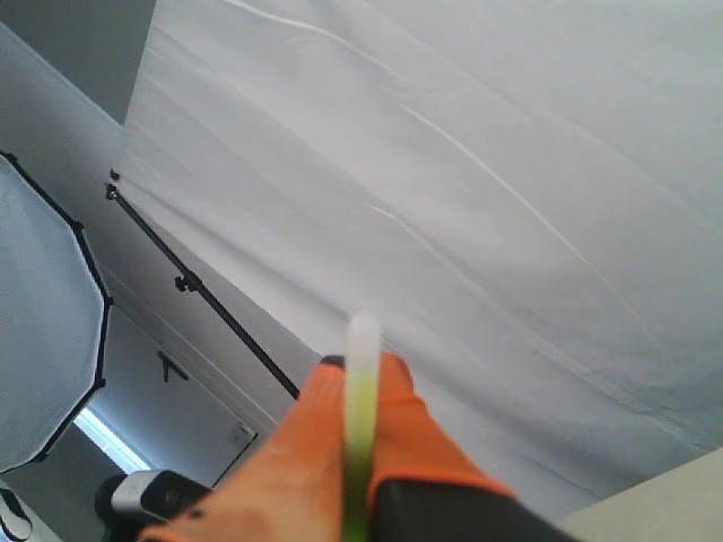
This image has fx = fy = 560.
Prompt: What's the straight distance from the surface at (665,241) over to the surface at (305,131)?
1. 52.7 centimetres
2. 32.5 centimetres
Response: 1

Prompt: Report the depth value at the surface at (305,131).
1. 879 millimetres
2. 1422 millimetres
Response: 1

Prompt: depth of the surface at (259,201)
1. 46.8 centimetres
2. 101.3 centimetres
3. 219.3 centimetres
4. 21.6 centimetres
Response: 2

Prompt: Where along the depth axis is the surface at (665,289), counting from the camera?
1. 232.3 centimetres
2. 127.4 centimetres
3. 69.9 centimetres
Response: 3

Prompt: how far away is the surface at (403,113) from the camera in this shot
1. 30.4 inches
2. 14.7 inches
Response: 1

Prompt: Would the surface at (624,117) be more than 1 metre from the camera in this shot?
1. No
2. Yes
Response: 1

